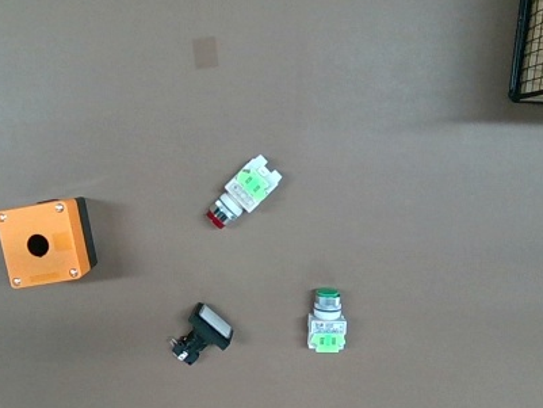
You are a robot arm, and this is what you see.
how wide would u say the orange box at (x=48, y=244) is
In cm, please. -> 8.6 cm
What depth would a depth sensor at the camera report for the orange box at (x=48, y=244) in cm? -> 51.2 cm
